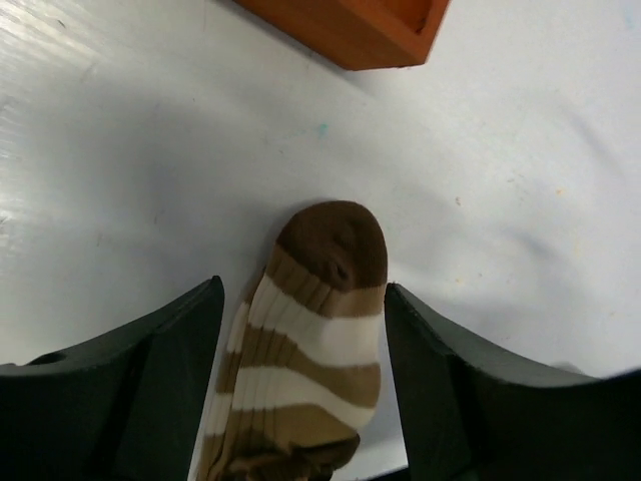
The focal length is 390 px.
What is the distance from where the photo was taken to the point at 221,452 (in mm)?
188

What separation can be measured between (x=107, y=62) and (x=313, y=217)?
0.094 metres

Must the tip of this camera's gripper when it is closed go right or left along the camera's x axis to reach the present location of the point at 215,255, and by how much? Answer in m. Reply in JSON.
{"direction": "left", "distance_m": 0.038}

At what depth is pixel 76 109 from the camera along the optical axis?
12.7cm

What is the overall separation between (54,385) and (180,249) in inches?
4.15

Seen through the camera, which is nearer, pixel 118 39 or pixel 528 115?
pixel 118 39

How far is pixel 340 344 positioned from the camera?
184mm

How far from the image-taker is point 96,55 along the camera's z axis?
0.410 feet

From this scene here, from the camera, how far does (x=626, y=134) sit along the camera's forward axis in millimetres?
303

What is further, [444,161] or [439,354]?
[444,161]

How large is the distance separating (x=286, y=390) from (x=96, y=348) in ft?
0.400

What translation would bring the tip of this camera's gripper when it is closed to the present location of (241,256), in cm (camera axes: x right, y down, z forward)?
(-2.8, -1.2, 2.3)

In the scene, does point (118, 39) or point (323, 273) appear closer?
point (118, 39)

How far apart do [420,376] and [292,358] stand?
0.314ft

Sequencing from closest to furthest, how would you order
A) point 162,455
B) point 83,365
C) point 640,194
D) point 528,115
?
point 83,365, point 162,455, point 528,115, point 640,194

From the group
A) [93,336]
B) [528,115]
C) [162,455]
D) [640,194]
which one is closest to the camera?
[162,455]

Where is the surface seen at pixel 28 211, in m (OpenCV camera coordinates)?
(-0.096, -0.010, 0.129)

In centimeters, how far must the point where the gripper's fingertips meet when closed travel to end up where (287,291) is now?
2.5

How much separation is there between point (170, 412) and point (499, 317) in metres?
0.262

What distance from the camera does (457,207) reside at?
23.2cm

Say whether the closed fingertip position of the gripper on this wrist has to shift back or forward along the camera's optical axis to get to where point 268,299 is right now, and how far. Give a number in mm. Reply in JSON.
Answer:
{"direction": "forward", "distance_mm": 24}

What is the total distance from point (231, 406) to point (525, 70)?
0.243 meters

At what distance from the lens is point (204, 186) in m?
0.155

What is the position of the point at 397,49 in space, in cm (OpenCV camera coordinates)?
(2.5, -6.3, 12.6)

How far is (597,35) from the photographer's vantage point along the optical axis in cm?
24.7

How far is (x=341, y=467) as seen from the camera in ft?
0.771

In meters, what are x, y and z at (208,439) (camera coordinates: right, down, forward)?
(-0.053, 0.095, 0.187)
